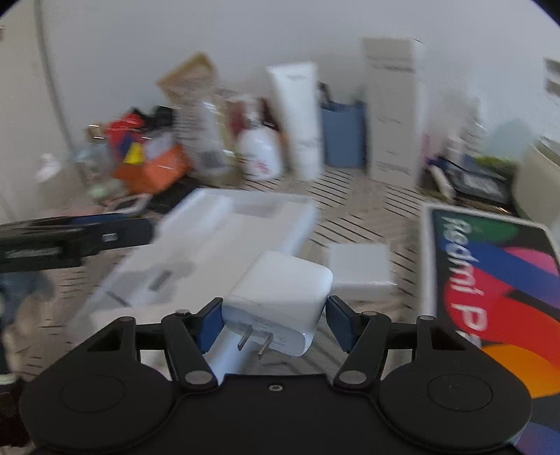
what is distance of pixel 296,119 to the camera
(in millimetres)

328mm

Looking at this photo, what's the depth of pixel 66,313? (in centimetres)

25.6cm

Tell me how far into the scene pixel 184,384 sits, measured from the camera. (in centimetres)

5.3cm

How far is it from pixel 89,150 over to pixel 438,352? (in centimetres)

65.1cm

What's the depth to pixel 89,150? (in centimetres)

44.5cm

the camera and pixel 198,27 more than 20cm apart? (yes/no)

yes

